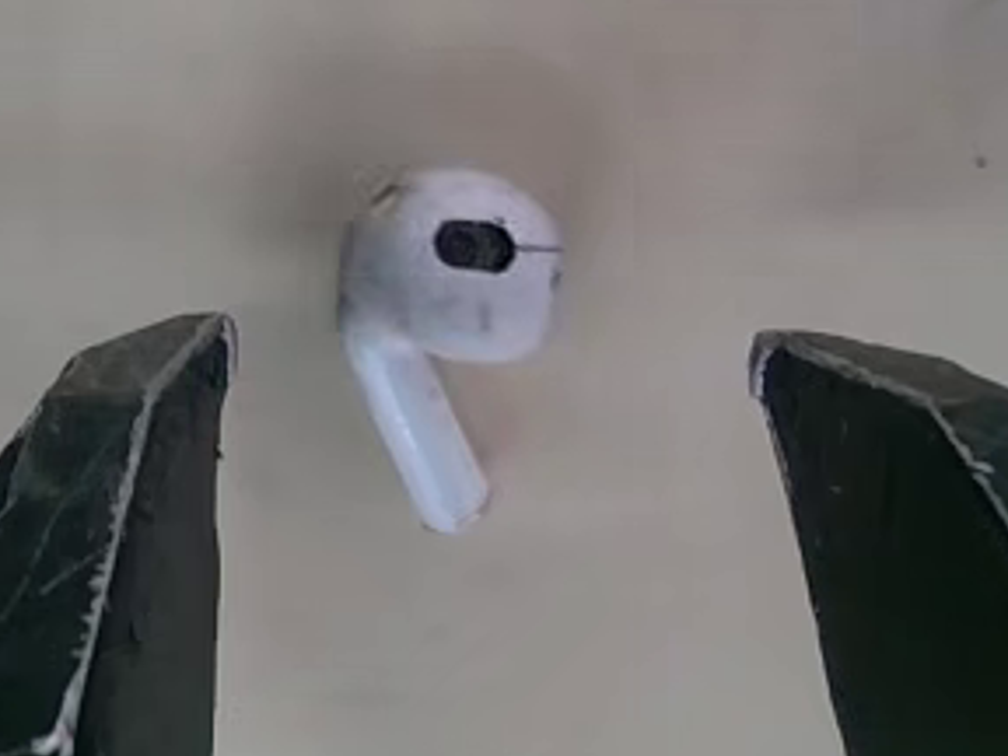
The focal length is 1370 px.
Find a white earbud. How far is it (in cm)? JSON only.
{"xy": [453, 257], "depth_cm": 10.6}
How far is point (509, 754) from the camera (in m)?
0.12
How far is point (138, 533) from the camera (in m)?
0.07
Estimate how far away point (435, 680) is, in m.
0.12
